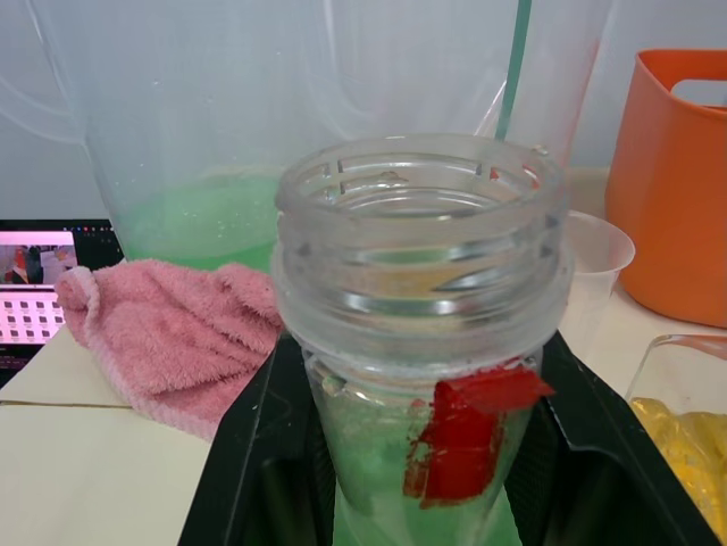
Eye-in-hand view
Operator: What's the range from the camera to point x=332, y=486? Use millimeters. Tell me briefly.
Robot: The camera is separated from point x=332, y=486 by 69 mm.
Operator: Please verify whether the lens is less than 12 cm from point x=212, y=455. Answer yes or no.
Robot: yes
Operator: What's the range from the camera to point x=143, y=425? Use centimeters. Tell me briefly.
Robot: Along the camera's viewing axis, point x=143, y=425 is 26.0 cm out.
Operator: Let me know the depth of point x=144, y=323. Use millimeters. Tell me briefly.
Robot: The estimated depth of point x=144, y=323 from the camera is 296 mm.
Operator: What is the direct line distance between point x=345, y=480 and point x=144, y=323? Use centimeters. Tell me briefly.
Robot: Point x=144, y=323 lies at a distance from point x=345, y=480 of about 26.9 cm.
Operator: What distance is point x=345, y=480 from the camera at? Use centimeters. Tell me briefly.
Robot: From the lens, point x=345, y=480 is about 6.6 cm away.
